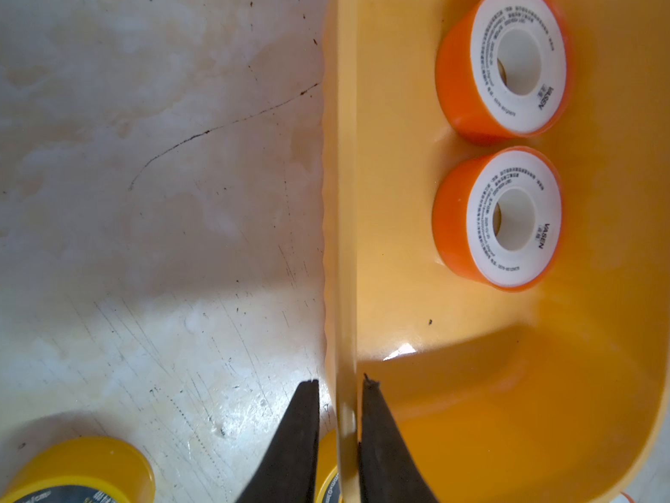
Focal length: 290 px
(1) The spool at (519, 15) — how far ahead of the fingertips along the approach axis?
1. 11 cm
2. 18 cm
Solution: 1.
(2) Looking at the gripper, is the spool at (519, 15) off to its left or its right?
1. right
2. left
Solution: 1.
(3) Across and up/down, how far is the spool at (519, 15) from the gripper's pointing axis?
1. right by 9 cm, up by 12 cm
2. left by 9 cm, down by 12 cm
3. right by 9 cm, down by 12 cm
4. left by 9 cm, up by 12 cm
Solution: 1.
